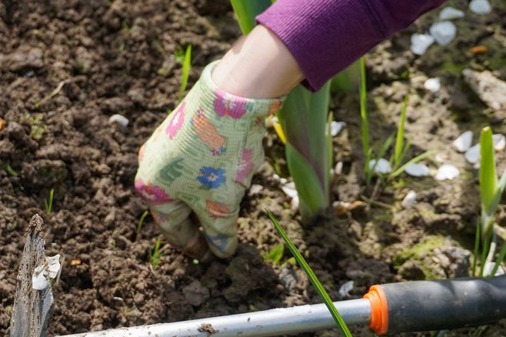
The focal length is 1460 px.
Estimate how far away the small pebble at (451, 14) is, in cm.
116.9
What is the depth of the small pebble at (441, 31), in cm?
115.9
